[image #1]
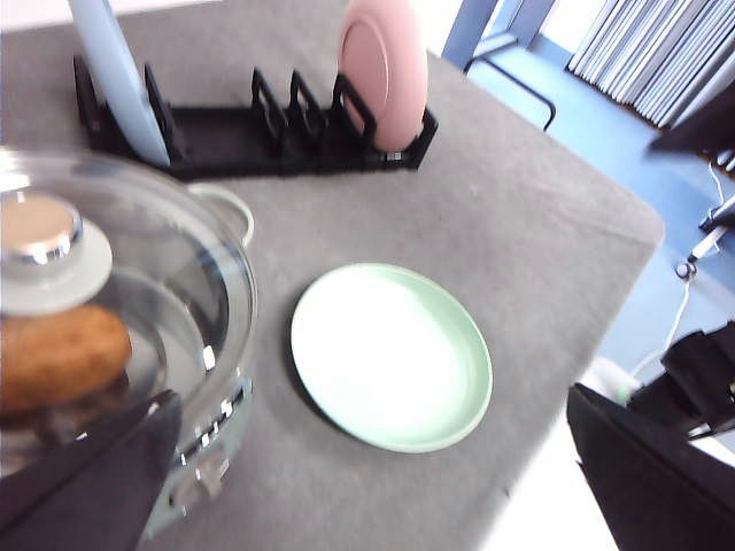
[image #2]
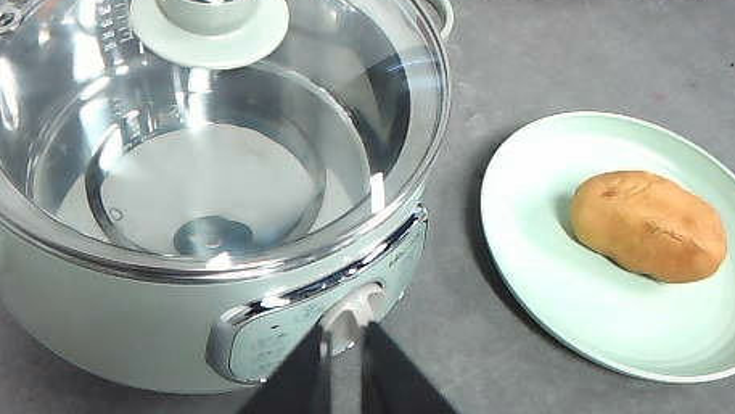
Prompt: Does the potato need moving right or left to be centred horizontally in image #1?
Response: right

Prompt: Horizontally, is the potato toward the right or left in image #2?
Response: right

